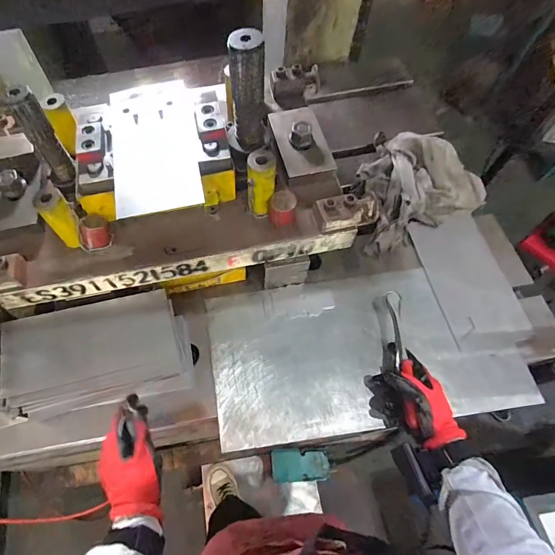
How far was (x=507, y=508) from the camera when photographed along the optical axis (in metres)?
0.42

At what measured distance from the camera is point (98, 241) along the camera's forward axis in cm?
52.0

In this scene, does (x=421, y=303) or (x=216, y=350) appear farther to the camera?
(x=421, y=303)

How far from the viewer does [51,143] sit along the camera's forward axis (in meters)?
0.50

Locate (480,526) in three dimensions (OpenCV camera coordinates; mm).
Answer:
(216, 271, 410)

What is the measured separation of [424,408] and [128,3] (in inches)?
74.01

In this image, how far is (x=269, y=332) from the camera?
625mm

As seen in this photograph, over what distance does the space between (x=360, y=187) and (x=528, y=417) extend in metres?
1.46

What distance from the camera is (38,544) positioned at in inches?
49.35

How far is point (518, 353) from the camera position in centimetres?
65.2

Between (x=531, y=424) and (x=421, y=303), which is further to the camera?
(x=531, y=424)

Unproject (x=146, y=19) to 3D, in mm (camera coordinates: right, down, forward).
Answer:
(-585, -1122, 1574)

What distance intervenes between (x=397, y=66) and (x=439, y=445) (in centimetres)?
91.9

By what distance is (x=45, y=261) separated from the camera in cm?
51.8

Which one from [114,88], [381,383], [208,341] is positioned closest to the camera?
[381,383]

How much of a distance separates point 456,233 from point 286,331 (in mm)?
397

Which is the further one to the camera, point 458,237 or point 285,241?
point 458,237

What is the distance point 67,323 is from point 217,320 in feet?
0.80

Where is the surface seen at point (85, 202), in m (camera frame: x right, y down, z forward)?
(-0.292, -0.111, 0.518)

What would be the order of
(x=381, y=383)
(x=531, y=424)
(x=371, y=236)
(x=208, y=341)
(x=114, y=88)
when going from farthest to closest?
(x=531, y=424), (x=114, y=88), (x=371, y=236), (x=208, y=341), (x=381, y=383)

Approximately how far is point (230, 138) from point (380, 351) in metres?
0.43

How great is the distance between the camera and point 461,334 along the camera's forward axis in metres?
0.65

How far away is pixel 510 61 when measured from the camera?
2.13 m
